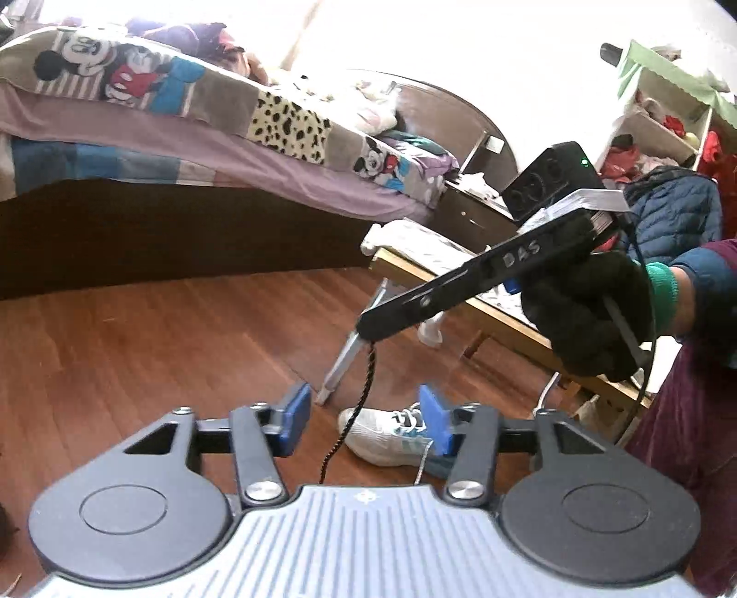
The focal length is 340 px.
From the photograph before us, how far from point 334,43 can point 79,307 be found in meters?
2.685

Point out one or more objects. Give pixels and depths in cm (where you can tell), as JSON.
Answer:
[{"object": "bed", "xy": [184, 138], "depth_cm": 57.8}, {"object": "folding table", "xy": [421, 271], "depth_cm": 44.0}, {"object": "black lace", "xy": [364, 391]}]

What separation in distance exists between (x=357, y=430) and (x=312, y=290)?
573 mm

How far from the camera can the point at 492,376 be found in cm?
101.8

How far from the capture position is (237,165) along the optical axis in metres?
0.708

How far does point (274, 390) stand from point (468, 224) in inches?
49.46

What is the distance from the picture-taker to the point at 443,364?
95.9 centimetres

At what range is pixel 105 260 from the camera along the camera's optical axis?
55.8 centimetres

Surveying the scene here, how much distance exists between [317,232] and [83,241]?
704mm

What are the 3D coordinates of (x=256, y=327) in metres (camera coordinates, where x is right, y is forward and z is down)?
(-0.239, 0.734, 0.044)

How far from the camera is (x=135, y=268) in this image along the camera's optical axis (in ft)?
2.070

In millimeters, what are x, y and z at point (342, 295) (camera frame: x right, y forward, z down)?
(-71, 1081, -37)

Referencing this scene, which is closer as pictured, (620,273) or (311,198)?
(620,273)

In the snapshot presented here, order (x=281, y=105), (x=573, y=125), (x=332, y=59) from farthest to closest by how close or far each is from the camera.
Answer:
1. (x=332, y=59)
2. (x=573, y=125)
3. (x=281, y=105)

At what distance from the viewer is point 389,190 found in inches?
51.69

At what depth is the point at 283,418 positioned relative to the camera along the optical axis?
0.100 m

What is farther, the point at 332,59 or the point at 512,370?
the point at 332,59

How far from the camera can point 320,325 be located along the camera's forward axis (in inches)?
33.78
